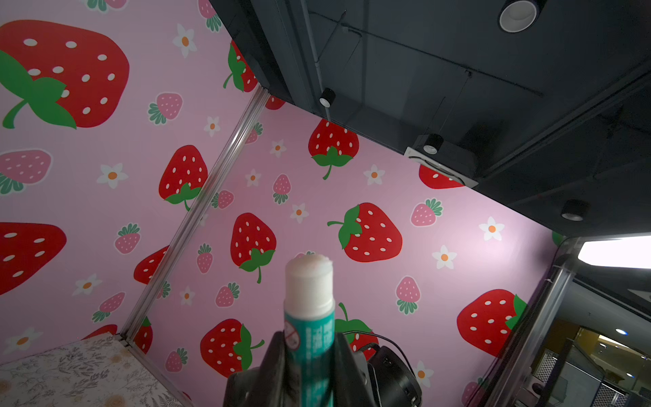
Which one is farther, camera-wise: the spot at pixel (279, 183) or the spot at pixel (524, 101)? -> the spot at pixel (524, 101)
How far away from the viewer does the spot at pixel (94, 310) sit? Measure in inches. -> 25.7 in
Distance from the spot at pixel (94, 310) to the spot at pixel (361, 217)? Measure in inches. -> 32.1 in
